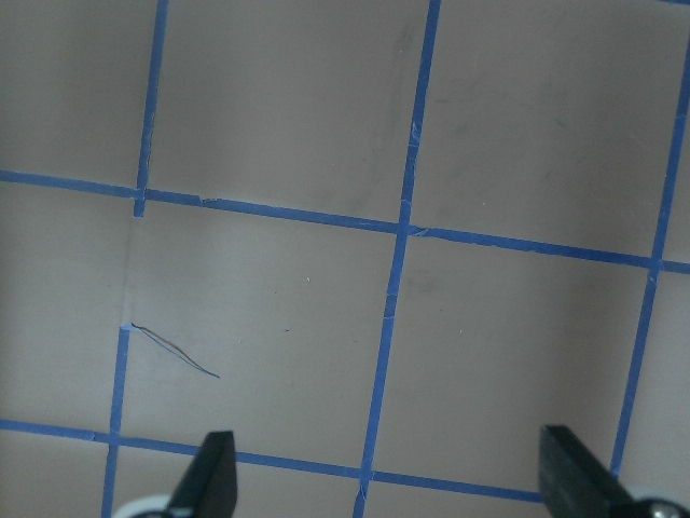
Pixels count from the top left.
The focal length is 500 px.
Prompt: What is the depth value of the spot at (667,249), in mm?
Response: 465 millimetres

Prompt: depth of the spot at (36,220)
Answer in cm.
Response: 46.8 centimetres

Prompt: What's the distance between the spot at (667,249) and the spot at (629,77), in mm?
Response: 163 millimetres

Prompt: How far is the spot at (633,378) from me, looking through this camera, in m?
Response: 0.476 metres

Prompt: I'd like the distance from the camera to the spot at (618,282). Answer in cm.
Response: 46.8 centimetres

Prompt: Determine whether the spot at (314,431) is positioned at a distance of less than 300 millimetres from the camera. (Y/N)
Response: N

